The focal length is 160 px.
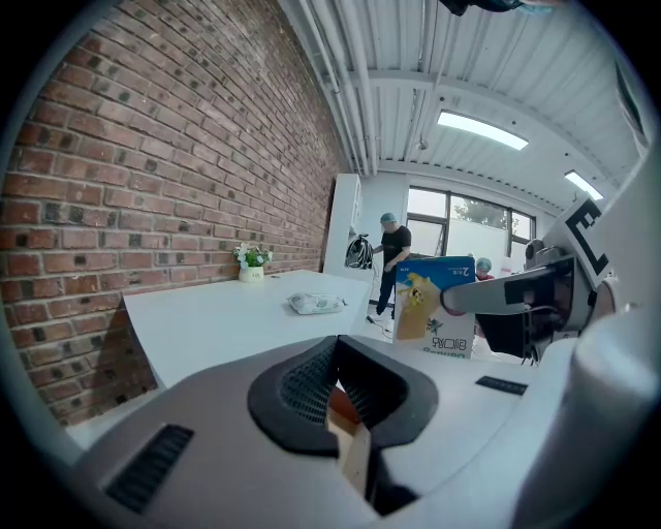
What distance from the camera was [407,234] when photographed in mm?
1921

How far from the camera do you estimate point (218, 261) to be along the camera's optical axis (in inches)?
23.85

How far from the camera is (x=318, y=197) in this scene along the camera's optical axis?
1.529 meters

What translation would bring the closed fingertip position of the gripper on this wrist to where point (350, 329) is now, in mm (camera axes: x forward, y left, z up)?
(321, -46, -141)

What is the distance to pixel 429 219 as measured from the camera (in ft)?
9.548

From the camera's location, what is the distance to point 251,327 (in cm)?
34.4

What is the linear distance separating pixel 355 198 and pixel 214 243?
1.645m

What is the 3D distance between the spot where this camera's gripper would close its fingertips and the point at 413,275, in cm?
10.1

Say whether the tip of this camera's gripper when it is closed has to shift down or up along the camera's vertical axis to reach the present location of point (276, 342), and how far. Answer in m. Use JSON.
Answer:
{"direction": "down", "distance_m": 0.121}

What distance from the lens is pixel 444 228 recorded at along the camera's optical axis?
9.376 ft

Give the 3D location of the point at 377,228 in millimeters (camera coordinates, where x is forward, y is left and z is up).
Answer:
(2905, -873, 647)

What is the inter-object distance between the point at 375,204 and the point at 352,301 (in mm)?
2682

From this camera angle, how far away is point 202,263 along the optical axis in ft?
1.744

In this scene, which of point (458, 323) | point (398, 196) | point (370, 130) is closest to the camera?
point (458, 323)

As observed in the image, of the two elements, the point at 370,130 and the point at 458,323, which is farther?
the point at 370,130

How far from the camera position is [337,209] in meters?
1.794

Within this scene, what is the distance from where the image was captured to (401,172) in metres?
2.703

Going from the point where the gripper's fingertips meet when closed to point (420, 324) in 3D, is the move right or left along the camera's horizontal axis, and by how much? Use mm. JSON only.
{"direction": "right", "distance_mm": 88}

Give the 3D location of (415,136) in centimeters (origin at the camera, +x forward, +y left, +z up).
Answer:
(182.8, -127.4, 191.9)

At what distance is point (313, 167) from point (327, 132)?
582 mm

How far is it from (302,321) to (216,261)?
48.8 cm

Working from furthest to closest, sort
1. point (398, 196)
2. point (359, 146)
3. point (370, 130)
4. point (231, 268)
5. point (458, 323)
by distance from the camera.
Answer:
point (398, 196) > point (359, 146) > point (370, 130) > point (231, 268) > point (458, 323)

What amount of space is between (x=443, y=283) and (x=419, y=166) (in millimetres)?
3492

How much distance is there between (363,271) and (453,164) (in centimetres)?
287.9

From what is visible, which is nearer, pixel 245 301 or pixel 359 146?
pixel 245 301

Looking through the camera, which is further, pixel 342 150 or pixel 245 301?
pixel 342 150

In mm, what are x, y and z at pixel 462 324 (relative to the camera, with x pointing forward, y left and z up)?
(124, -131, -63)
